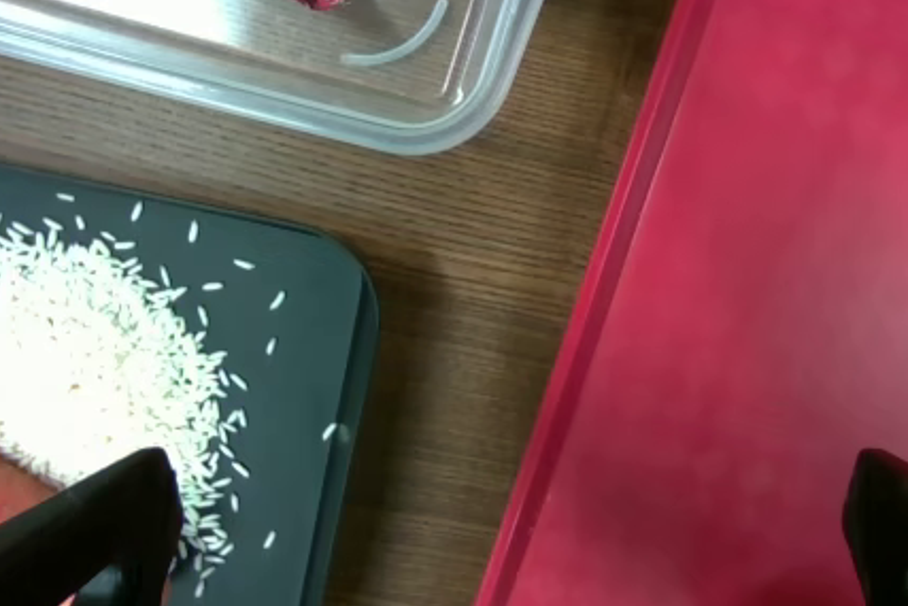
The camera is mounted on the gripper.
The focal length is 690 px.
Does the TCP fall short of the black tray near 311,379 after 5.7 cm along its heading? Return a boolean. true
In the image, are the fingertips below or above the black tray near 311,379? below
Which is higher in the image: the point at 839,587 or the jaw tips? the jaw tips
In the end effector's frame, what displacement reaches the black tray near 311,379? left 6.9 cm, down 7.2 cm, forward 11.8 cm
